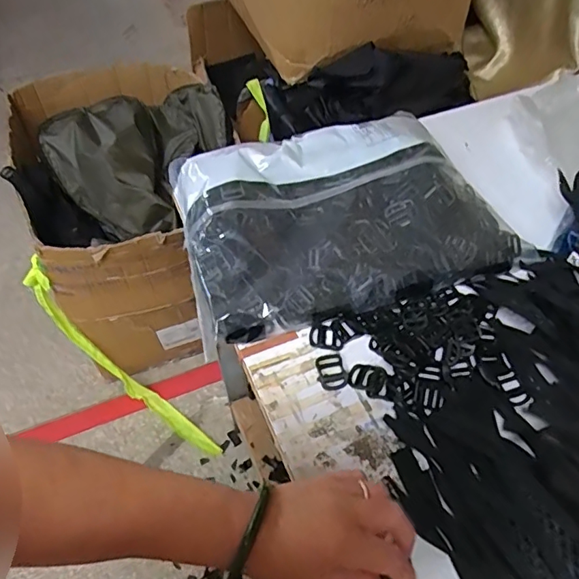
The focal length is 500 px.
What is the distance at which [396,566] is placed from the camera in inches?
13.48

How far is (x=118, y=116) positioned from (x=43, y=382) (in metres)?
0.67

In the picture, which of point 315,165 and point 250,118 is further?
point 250,118

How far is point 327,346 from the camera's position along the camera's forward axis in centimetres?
51.8

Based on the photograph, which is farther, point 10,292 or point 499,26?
point 10,292

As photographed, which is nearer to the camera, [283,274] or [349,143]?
[283,274]

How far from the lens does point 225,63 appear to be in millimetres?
1410

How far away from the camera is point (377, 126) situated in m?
0.61

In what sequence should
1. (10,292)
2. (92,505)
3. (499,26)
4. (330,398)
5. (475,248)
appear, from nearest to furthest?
(92,505), (330,398), (475,248), (499,26), (10,292)

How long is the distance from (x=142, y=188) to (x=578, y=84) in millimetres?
789

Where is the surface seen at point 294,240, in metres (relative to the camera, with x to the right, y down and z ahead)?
(0.006, -0.053, 0.545)

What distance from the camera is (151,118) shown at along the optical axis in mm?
1099

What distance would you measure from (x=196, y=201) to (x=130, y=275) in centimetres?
45.0

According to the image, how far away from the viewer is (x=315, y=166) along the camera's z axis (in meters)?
0.59

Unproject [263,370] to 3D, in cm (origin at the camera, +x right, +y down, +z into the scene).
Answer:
(-2.5, 8.1, 50.2)

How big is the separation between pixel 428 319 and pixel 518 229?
0.20 meters

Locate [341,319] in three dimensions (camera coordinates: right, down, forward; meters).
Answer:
(0.054, 0.031, 0.526)

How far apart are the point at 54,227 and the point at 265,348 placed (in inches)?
25.39

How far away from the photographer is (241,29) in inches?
53.36

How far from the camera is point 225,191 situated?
55.8cm

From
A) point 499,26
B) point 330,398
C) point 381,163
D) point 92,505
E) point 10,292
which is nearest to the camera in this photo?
point 92,505

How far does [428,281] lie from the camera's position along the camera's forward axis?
0.54m

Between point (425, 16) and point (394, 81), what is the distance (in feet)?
0.59
